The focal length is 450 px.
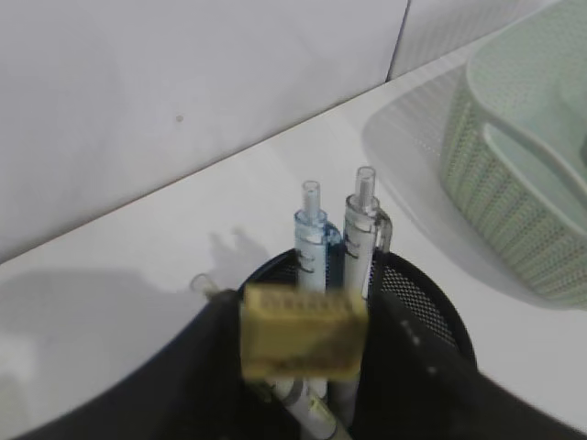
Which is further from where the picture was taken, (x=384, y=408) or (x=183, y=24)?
(x=183, y=24)

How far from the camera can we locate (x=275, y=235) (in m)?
0.266

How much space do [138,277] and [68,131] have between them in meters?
0.087

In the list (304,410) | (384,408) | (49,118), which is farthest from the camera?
(49,118)

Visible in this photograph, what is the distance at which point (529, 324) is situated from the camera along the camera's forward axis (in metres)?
0.245

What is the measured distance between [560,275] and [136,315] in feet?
0.710

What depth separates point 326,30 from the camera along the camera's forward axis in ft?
0.837

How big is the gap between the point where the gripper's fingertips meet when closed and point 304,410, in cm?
3.9

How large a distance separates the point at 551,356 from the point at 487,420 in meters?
0.208

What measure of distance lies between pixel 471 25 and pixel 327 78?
13.6cm

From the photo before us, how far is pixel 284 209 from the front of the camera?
275 mm

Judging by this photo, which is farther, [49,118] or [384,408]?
[49,118]

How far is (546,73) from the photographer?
29.7 cm

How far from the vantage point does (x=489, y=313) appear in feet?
0.811

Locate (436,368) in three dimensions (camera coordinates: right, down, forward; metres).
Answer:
(0.025, 0.029, 0.081)

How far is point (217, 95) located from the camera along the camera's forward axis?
0.247 meters

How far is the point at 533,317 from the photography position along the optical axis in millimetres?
247

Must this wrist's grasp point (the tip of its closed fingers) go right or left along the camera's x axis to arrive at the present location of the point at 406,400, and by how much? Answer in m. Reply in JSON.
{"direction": "right", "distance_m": 0.019}

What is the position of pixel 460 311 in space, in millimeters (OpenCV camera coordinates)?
(91, 59, 247)

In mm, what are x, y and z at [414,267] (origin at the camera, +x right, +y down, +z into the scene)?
(43, 23, 160)

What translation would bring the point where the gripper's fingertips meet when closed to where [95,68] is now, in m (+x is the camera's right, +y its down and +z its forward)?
(-0.085, -0.088, 0.070)

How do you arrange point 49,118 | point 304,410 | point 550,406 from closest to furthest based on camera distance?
point 304,410
point 49,118
point 550,406

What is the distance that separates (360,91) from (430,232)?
0.384 feet

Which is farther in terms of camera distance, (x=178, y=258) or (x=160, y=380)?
(x=178, y=258)

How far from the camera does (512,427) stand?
0.207 feet

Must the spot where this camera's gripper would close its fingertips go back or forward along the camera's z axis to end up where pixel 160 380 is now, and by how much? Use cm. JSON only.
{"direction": "back", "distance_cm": 4.4}

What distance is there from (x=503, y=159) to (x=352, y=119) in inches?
4.79
